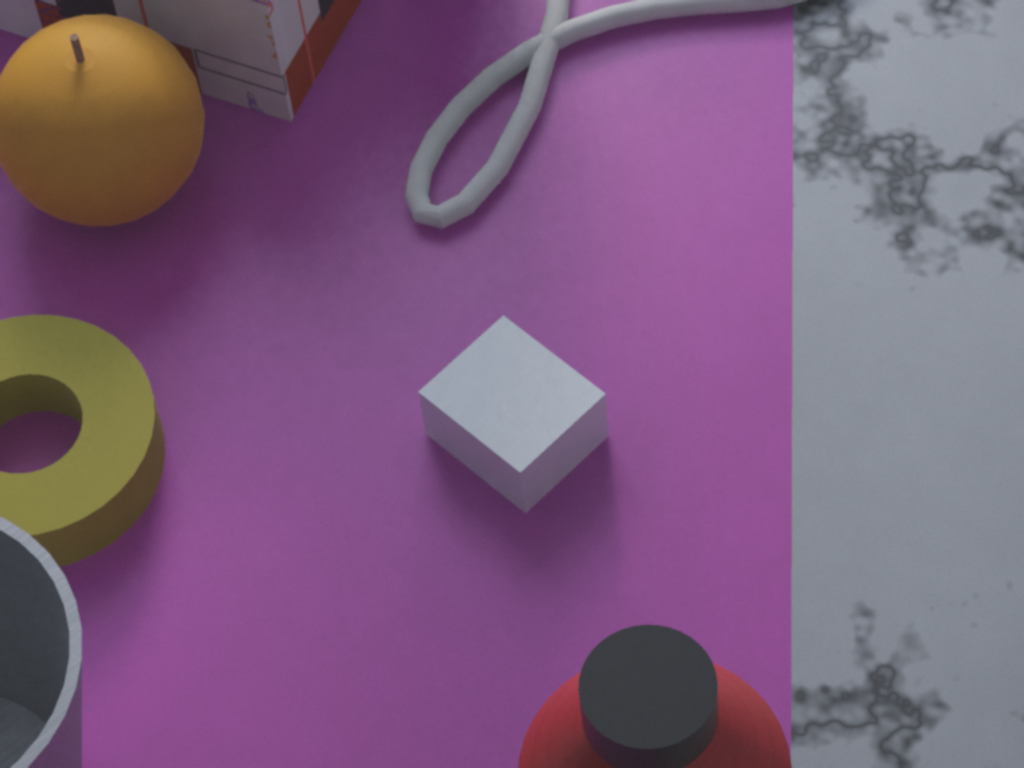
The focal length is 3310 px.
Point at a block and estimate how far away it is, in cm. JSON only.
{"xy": [514, 413], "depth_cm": 88.9}
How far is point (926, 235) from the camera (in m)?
0.937
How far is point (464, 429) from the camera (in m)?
0.888
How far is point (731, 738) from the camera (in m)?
0.726
